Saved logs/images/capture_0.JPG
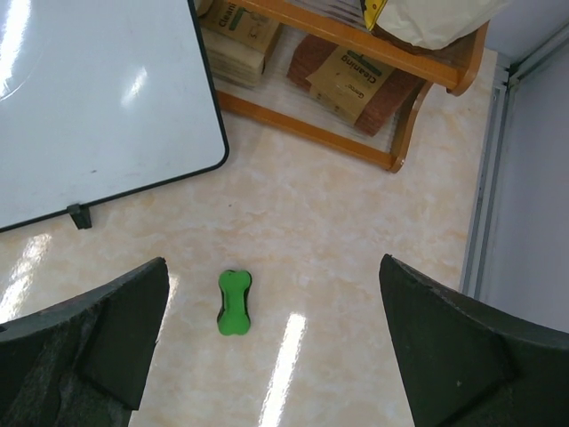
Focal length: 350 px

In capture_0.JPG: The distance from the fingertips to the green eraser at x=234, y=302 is 274 mm.
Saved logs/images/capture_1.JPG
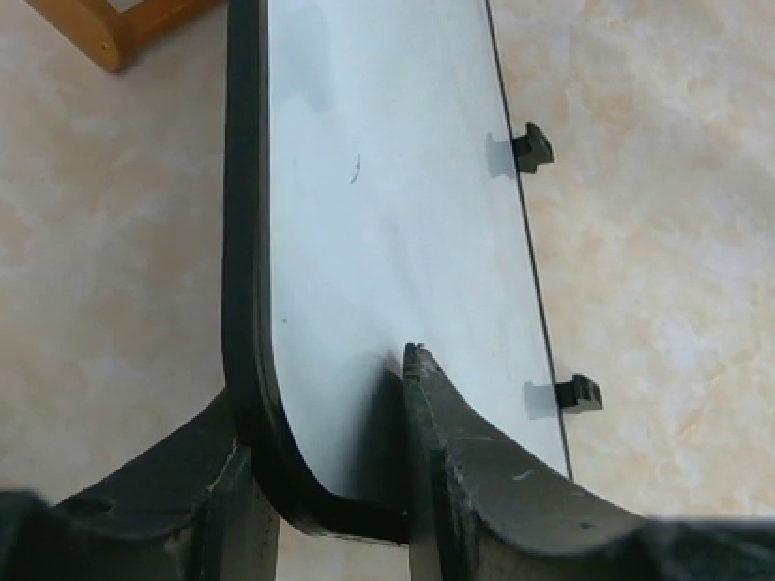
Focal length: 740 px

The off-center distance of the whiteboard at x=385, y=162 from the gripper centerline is 10 mm to the right.
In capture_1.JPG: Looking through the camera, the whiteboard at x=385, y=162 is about 175 mm away.
